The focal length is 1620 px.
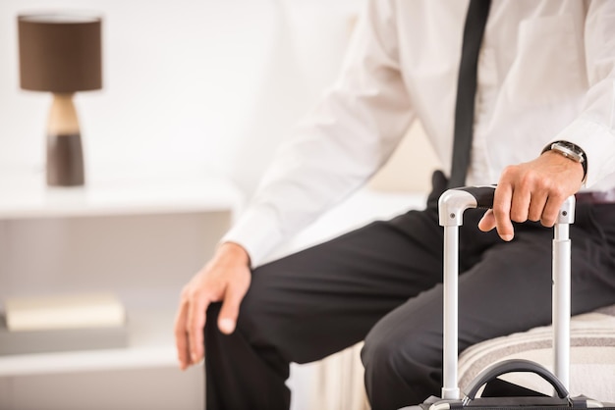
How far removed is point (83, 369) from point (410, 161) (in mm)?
1027

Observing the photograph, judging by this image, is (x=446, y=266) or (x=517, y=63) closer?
(x=446, y=266)

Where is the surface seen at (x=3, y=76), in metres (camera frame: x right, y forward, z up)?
(-0.75, 4.01, 0.32)

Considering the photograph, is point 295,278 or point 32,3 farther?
point 32,3

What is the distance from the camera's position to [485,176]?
267 centimetres

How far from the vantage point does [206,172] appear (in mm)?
4162

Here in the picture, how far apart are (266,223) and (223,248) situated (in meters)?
0.10

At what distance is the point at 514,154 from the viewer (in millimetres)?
2650

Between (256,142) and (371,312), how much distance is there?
1628 millimetres

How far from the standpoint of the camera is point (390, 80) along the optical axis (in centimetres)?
304

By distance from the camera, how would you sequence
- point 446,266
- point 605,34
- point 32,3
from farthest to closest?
point 32,3
point 605,34
point 446,266

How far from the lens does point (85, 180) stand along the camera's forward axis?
3.92 metres

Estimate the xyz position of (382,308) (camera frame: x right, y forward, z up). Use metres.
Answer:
(0.13, 2.73, -0.17)

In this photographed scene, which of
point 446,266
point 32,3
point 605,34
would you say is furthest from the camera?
point 32,3

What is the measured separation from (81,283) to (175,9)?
0.75m

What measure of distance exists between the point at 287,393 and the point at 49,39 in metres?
1.24

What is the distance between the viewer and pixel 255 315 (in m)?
2.64

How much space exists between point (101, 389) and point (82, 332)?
653 millimetres

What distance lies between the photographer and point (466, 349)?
7.63ft

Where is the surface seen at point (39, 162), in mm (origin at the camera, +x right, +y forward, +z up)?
(-679, 4118, 108)

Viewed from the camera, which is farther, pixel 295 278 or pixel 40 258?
pixel 40 258

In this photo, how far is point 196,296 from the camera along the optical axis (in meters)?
2.56

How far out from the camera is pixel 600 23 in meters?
2.36
